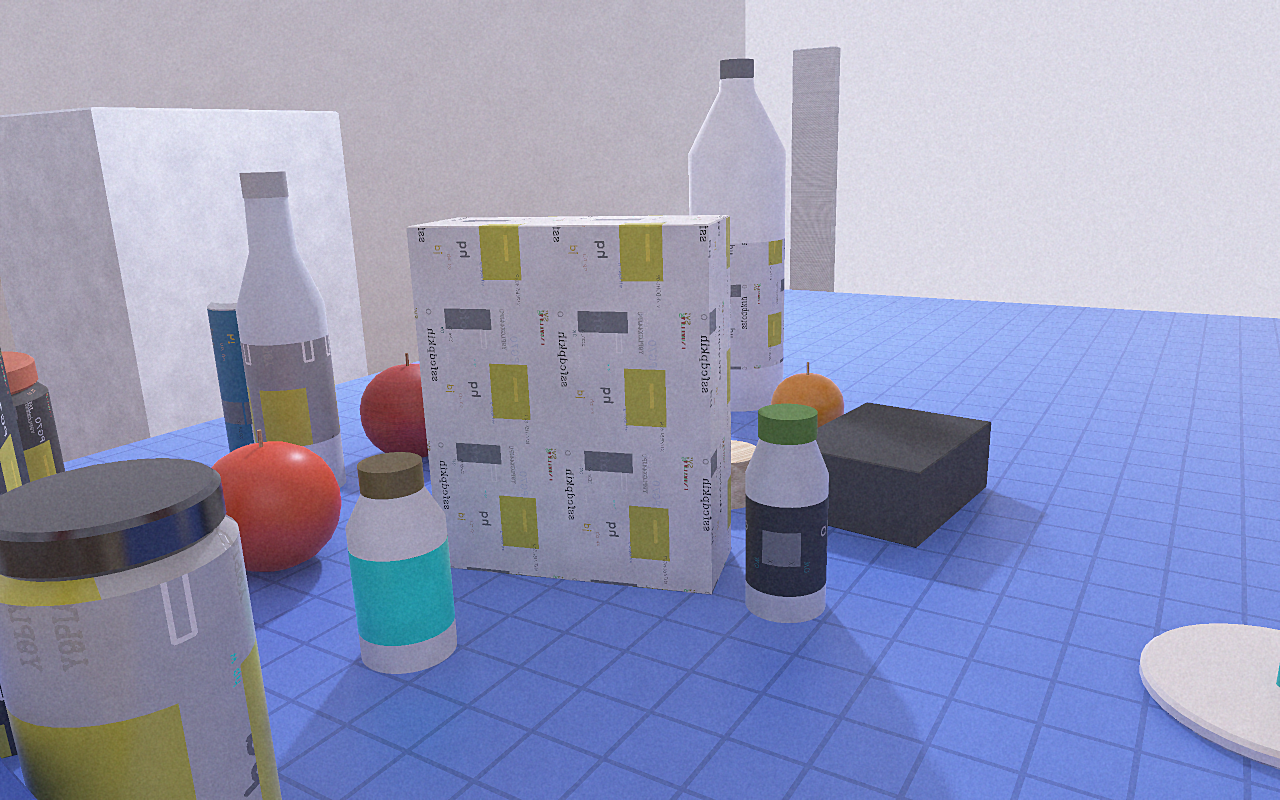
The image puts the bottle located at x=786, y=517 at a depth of 45.9 cm.
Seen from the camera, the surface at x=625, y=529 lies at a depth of 51.0 cm.
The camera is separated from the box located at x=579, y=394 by 49.5 cm.
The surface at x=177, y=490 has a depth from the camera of 28.2 cm.
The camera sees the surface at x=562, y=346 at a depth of 49.1 cm.
